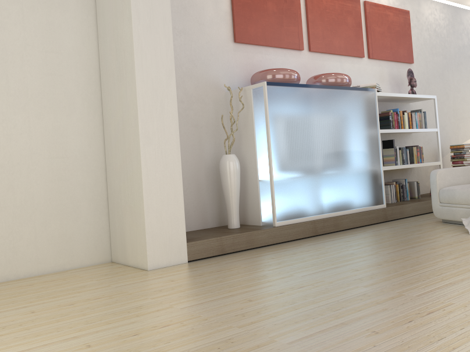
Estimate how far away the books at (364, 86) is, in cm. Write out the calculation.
Edges: (351, 86), (380, 90)
True span ≈ 37.7 cm
Span in the image = sqrt((380 - 351)^2 + (90 - 86)^2) = 29 px
Focal length ≈ 520 px
Depth = focal length * true span / span in the image = 520 * 37.7 / 29 = 676.0 cm
